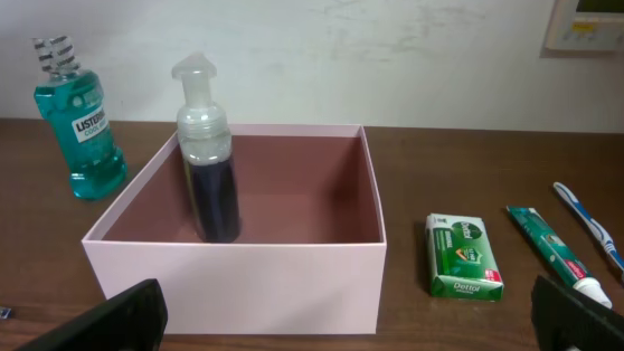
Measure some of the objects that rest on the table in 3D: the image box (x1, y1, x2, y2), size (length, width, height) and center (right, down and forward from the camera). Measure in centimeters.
1. green Dettol soap box: [425, 214, 503, 301], [8.0, 5.6, 2.9], [13.3, 7.6, 32.5] cm

